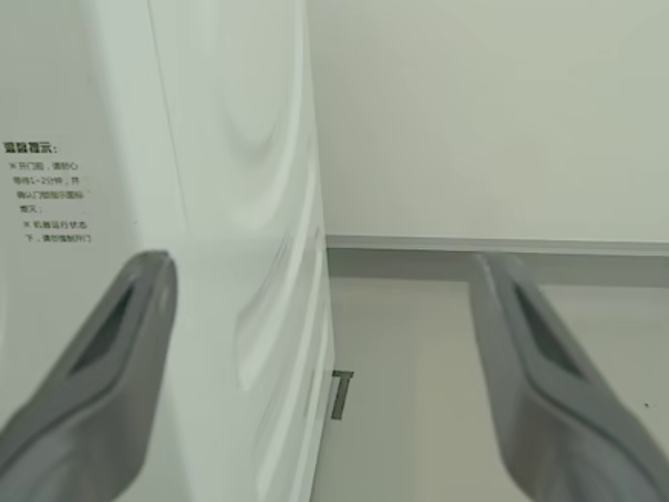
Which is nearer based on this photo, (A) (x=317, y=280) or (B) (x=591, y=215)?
(A) (x=317, y=280)

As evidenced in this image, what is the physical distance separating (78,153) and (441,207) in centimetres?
72.9

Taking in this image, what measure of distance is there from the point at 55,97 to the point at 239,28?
20.3 cm

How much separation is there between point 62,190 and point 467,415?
2.040 feet

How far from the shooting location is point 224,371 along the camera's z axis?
41.8 cm

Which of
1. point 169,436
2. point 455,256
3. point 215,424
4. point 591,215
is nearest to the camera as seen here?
point 169,436

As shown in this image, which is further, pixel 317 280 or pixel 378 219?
pixel 378 219

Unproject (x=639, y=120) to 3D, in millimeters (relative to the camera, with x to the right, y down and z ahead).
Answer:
(349, -152, 891)

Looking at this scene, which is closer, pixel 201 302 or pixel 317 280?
pixel 201 302

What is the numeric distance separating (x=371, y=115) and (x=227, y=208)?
0.532 m

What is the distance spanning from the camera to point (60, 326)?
0.324m

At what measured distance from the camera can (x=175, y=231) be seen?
0.339 metres

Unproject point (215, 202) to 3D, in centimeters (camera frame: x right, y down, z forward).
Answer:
(-6.5, -2.6, 40.2)

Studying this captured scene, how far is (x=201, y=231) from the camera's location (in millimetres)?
378

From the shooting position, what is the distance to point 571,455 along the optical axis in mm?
78

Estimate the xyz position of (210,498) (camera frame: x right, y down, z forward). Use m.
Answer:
(-0.067, 0.131, 0.393)

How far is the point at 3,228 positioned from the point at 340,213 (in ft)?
2.330

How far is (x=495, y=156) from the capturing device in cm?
93.4

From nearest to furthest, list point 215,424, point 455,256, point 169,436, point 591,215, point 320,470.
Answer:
1. point 169,436
2. point 215,424
3. point 320,470
4. point 591,215
5. point 455,256

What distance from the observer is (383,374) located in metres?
0.899

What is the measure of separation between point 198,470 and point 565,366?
0.311 meters

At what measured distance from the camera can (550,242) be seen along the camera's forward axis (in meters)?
0.980

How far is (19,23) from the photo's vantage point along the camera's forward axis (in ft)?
0.866
